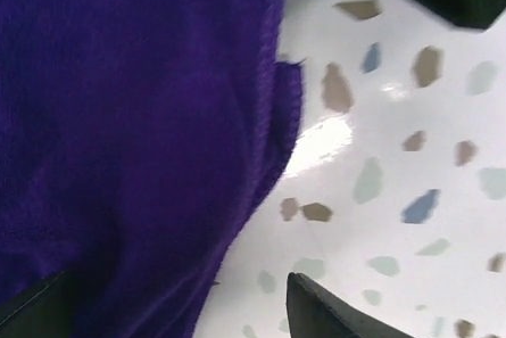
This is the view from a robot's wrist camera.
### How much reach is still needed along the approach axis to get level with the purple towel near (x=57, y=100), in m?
0.043 m

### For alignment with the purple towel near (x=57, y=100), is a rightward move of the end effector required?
No

